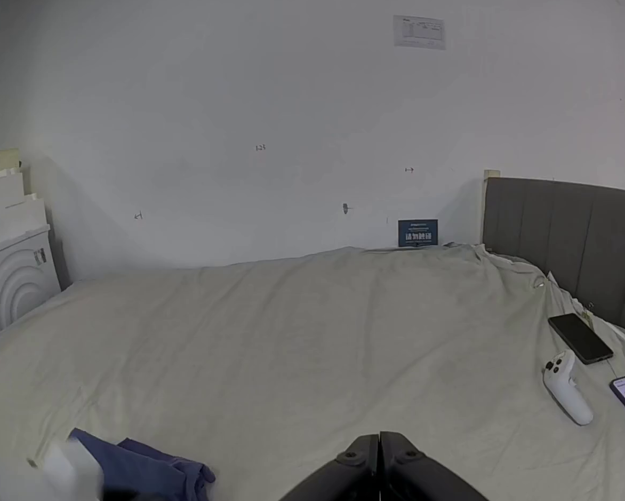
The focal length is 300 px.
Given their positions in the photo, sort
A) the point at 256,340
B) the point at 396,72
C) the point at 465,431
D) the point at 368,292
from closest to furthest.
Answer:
the point at 465,431 < the point at 256,340 < the point at 368,292 < the point at 396,72

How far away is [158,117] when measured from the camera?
4.050 feet

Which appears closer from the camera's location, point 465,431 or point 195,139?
point 465,431

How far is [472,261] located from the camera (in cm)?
88.5

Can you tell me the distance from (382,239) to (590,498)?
3.854ft

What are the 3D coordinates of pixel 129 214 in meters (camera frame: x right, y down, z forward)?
(-0.898, -0.204, 1.345)

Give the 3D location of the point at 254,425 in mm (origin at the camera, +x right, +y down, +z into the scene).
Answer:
(-90, 231, 368)

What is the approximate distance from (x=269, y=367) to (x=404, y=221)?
3.094ft

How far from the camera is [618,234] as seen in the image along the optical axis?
0.391m

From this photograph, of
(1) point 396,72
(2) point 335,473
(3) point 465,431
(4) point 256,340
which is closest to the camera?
(2) point 335,473

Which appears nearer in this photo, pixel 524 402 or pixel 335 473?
pixel 335 473

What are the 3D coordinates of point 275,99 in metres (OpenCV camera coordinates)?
(-0.178, -0.624, 1.187)

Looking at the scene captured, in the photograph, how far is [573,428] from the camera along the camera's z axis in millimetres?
239

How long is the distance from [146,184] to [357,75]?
40.27 inches

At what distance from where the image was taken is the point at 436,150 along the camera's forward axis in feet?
3.847

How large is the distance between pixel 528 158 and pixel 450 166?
406 mm

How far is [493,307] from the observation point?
22.19 inches

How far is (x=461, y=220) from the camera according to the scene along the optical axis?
4.008ft

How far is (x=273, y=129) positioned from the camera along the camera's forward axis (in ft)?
3.988

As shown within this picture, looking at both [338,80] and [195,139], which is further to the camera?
[195,139]

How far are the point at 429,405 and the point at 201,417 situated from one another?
0.333 metres

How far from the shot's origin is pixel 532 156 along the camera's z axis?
1.118 m

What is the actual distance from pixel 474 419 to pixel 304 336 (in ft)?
1.169
